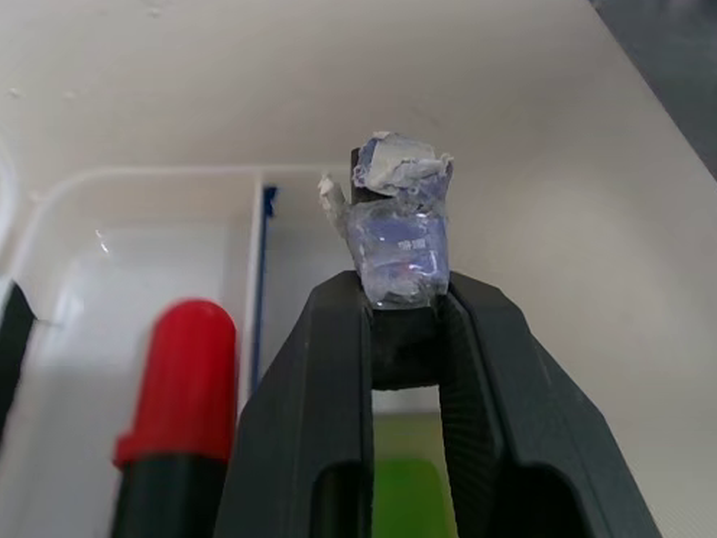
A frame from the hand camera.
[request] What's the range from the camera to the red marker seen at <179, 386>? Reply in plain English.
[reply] The image puts the red marker seen at <179, 386> at a depth of 10.6cm.
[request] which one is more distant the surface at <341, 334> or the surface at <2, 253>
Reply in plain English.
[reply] In this photo, of the surface at <341, 334> and the surface at <2, 253>, the more distant one is the surface at <2, 253>.
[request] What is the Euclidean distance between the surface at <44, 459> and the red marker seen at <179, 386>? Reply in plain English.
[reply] Measured in 3D, the distance from the surface at <44, 459> to the red marker seen at <179, 386> is 2.9cm.
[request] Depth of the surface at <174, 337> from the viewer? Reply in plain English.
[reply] From the lens, the surface at <174, 337> is about 11.2cm away.
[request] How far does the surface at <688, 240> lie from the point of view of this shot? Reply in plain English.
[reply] The surface at <688, 240> is at a depth of 14.3cm.
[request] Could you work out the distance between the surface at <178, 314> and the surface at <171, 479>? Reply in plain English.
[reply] The surface at <171, 479> lies at a distance from the surface at <178, 314> of about 3.3cm.
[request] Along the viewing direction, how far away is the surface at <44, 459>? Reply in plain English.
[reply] The estimated depth of the surface at <44, 459> from the camera is 10.6cm.
